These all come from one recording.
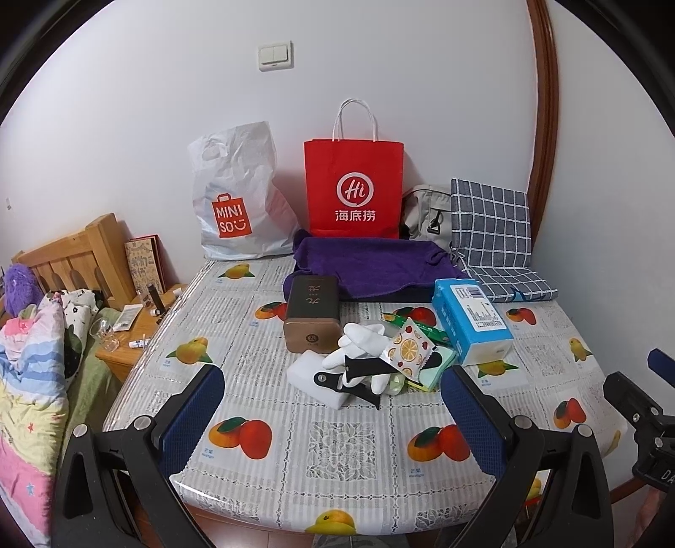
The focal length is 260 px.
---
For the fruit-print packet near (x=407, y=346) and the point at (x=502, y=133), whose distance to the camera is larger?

The point at (x=502, y=133) is the more distant one.

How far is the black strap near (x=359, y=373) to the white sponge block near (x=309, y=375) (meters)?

Around 0.063 m.

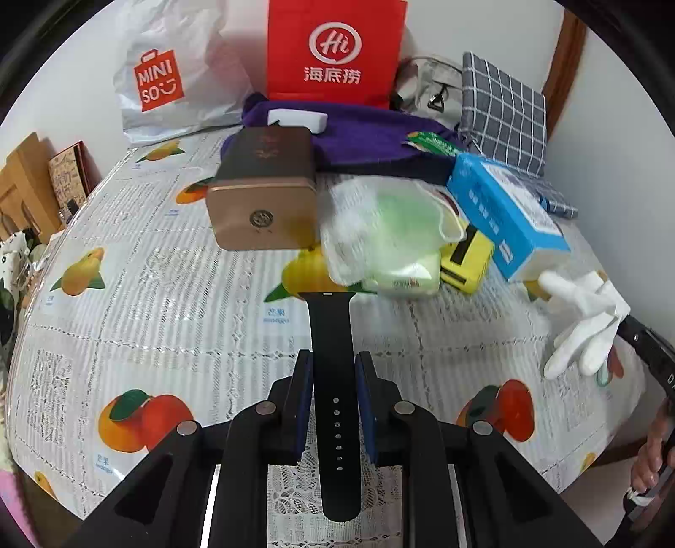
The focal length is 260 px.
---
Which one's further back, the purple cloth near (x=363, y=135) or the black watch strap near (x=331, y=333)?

The purple cloth is the farther one.

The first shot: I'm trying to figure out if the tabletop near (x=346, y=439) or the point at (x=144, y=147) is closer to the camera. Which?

The tabletop near (x=346, y=439), it seems.

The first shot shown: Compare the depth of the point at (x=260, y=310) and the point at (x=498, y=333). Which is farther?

I think the point at (x=260, y=310).

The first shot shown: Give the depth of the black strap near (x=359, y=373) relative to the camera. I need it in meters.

Looks like 0.294 m.

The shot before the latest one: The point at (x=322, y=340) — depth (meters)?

Somewhere near 0.372 m.

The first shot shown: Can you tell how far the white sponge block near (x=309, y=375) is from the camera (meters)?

Its depth is about 0.311 m.

